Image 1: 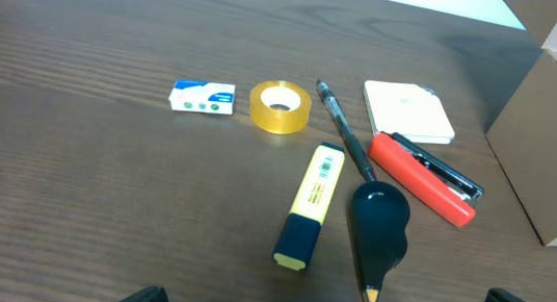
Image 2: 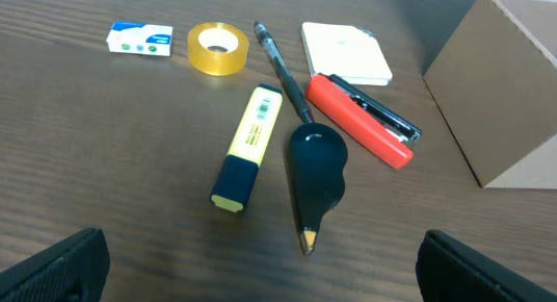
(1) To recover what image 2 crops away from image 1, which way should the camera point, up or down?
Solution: up
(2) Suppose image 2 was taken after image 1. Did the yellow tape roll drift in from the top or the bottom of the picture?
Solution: the bottom
